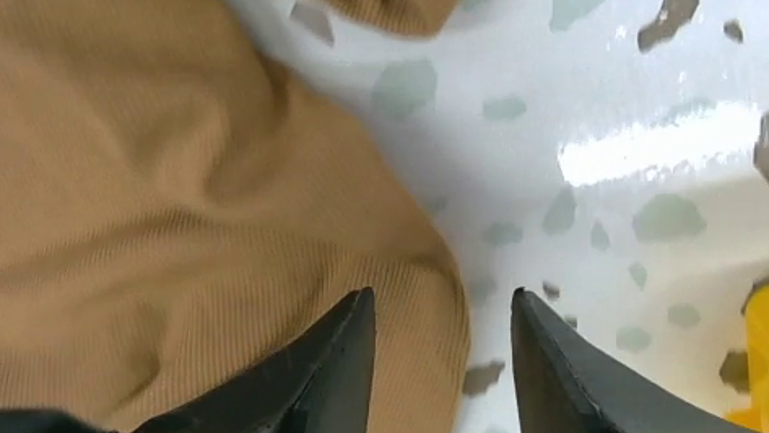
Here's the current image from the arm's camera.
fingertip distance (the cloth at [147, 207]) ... 9.2 centimetres
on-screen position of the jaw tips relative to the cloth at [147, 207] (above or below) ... below
